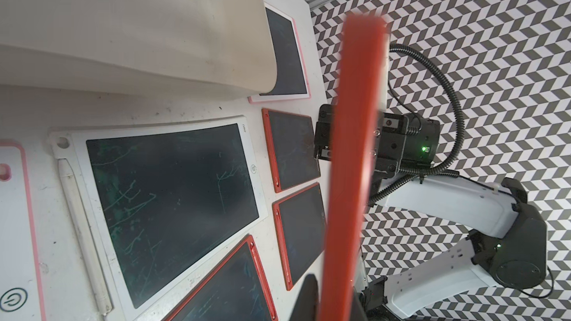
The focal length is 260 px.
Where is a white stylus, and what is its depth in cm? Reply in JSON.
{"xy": [84, 239], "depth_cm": 21.1}
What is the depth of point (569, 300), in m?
0.66
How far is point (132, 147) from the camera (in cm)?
26.2
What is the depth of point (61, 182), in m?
0.21
